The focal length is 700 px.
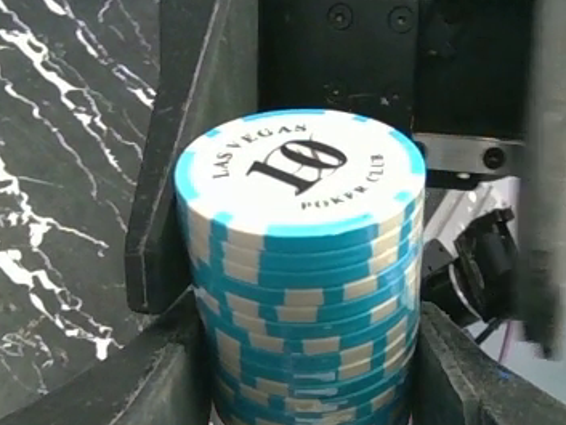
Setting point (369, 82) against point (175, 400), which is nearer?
point (175, 400)

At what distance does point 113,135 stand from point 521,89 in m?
0.41

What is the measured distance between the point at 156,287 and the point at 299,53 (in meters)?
0.08

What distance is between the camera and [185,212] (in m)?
0.11

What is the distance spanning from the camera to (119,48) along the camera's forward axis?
58.5cm

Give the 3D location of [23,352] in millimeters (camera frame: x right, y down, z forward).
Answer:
(-149, 80, 406)

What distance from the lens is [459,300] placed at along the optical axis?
0.61 m

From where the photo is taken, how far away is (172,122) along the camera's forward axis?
12.4 centimetres

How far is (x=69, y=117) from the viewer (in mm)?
515

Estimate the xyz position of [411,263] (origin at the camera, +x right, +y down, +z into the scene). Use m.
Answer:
(0.020, 0.008, 0.109)

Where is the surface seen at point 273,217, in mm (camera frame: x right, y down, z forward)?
(-1, 1, 98)

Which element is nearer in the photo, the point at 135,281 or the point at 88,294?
the point at 135,281

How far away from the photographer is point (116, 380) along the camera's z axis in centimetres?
9.4

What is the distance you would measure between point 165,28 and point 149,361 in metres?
0.07

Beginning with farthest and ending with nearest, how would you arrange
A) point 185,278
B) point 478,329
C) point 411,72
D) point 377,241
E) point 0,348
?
point 478,329 → point 0,348 → point 411,72 → point 185,278 → point 377,241

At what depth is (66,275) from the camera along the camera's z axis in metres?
0.45

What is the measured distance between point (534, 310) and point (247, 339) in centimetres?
4.7

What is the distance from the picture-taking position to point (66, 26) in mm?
560

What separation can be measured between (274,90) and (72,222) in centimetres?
32.8

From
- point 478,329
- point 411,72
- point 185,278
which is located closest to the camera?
point 185,278

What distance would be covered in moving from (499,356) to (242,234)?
674 millimetres

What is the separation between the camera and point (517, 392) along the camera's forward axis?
89mm
